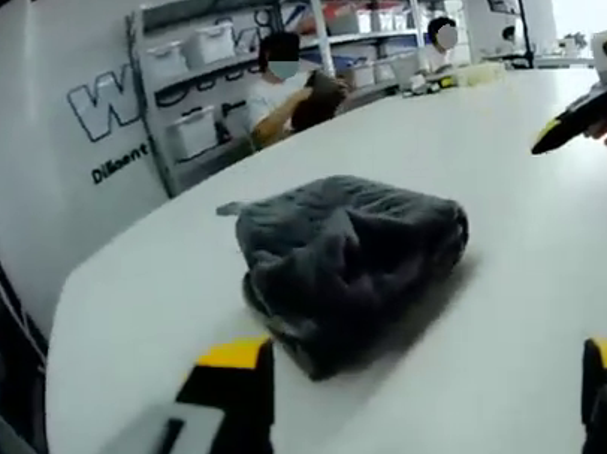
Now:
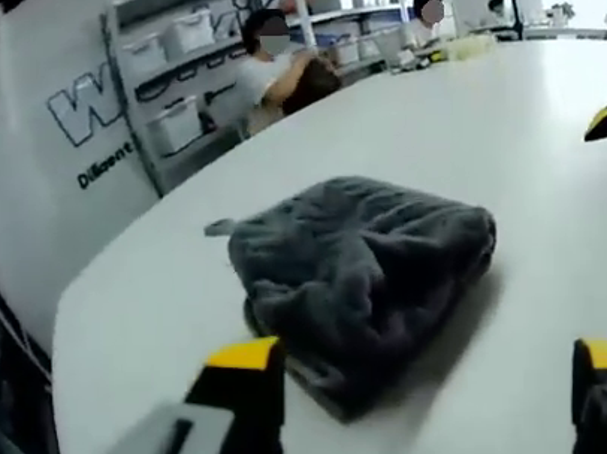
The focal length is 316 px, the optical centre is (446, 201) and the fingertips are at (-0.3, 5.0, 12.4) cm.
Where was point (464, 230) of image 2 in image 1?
[434, 215]
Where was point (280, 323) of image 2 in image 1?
[271, 286]
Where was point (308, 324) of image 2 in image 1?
[293, 279]
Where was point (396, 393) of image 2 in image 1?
[366, 357]
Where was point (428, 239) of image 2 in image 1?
[402, 219]
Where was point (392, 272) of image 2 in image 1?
[367, 241]
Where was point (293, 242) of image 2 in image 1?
[292, 223]
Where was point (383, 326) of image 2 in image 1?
[353, 281]
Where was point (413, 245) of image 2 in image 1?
[388, 222]
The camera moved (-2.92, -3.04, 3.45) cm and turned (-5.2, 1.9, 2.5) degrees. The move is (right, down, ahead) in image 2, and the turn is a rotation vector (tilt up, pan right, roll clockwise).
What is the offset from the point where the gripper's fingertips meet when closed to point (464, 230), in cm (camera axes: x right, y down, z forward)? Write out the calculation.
Same point in image 1: (434, 215)
Lens distortion: small
Corrected for the turn = (434, 215) rotated by (5.2, -1.9, -2.5) degrees = (423, 187)
Parallax in y = 187 − 230 = -43 px
Pixels from centre = 187 − 201 = -14 px
Depth = (focal length × move down − pixels from centre × move ahead) / parallax = (316 × (-3.04) − (-14) × 3.45) / (-43) = (-960.64 − (-48.3)) / (-43) = -912.34 / (-43) = 21.2 cm
Right of the camera = (x − centre x) × depth / focal length = (464 − 446) × 21.2 / 316 = 1.2 cm
Down from the camera = (y − centre y) × depth / focal length = (230 − 201) × 21.2 / 316 = 1.9 cm
Offset = (right, down, depth) − fingertips = (1.2, 1.9, 21.2) − (-0.3, 5.0, 12.4) = (1.5, -3.1, 8.8) cm
Between the fingers? no
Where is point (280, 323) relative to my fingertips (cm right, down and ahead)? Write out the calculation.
Same point in image 1: (271, 286)
Lens distortion: too large to triangulate
Depth ≈ 17.5 cm
Right of the camera ≈ -10.9 cm
Down from the camera ≈ 8.0 cm
Offset = (right, down, depth) − fingertips = (-10.9, 8.0, 17.5) − (-0.3, 5.0, 12.4) = (-10.6, 3.0, 5.1) cm
Between the fingers? no
